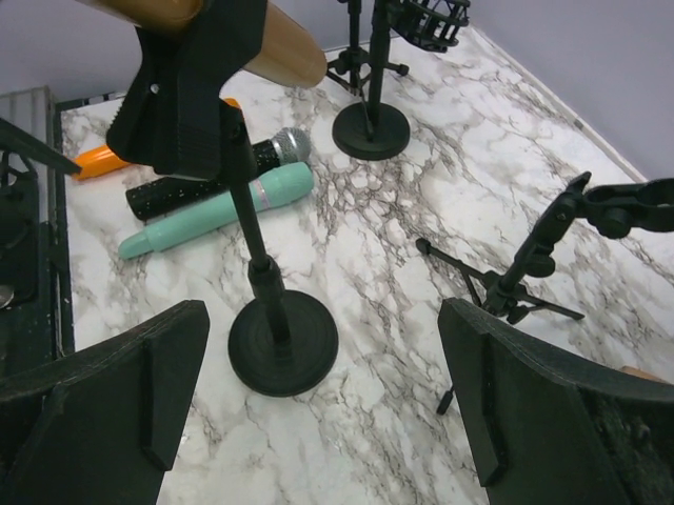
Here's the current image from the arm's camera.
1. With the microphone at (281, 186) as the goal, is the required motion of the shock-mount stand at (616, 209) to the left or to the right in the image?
Left.
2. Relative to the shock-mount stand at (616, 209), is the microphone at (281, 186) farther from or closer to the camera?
Farther.
